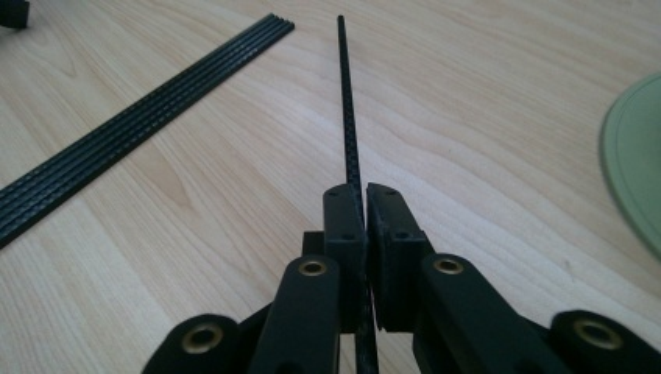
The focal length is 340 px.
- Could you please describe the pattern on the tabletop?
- The tabletop has a wood-grain pattern.
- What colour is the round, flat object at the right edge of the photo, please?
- The round, flat object is green.
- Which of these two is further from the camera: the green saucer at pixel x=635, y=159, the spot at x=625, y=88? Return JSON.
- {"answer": "spot at x=625, y=88"}
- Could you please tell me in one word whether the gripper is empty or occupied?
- Occupied
